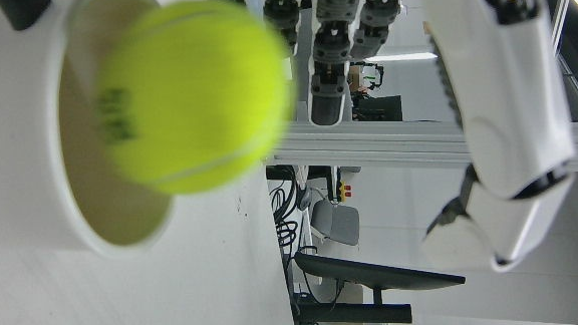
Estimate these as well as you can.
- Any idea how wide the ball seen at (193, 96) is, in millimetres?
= 59
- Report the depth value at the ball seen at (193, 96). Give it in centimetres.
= 13.4
